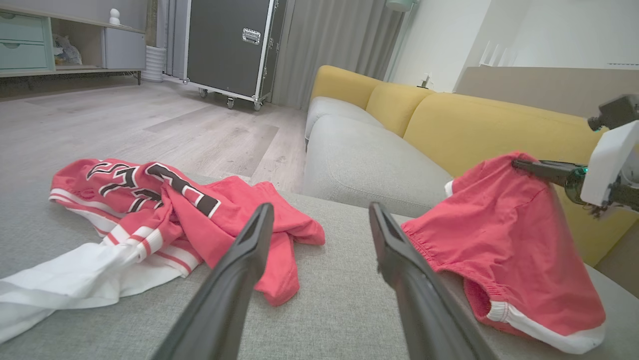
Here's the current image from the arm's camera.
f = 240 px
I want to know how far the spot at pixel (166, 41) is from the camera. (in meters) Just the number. 3.01
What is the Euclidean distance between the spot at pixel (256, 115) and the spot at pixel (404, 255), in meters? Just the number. 2.62
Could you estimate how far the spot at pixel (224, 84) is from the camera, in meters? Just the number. 2.36
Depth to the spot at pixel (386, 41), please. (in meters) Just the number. 3.25
